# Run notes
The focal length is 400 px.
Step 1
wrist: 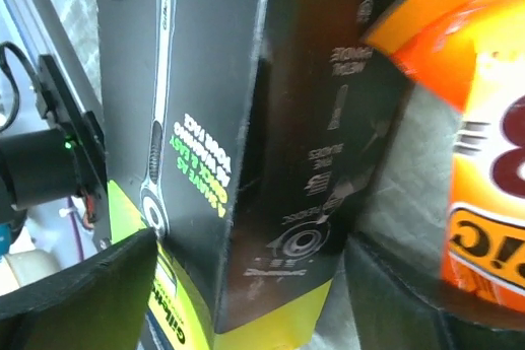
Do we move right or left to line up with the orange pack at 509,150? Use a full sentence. The lateral correction needed for the orange pack at 509,150 is to the right.
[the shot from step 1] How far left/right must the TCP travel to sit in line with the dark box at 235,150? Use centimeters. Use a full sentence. The arm's lateral step to align the jaws with the dark box at 235,150 is 0.1 cm left.
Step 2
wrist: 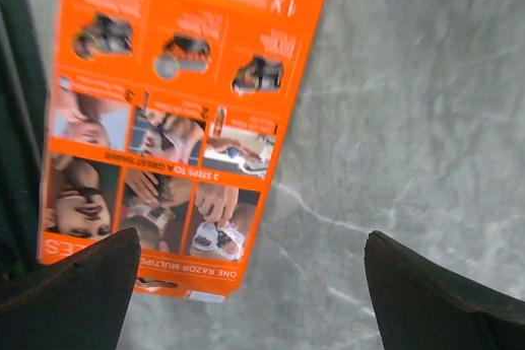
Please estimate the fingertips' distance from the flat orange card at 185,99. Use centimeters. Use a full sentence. Measured at the fingertips, my distance to the flat orange card at 185,99 is 6.5 cm.
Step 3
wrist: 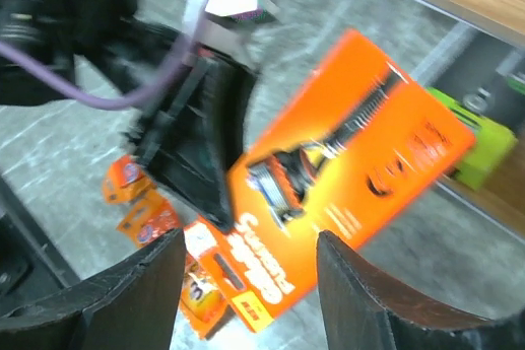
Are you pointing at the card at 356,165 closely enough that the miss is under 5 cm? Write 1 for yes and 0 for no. 0
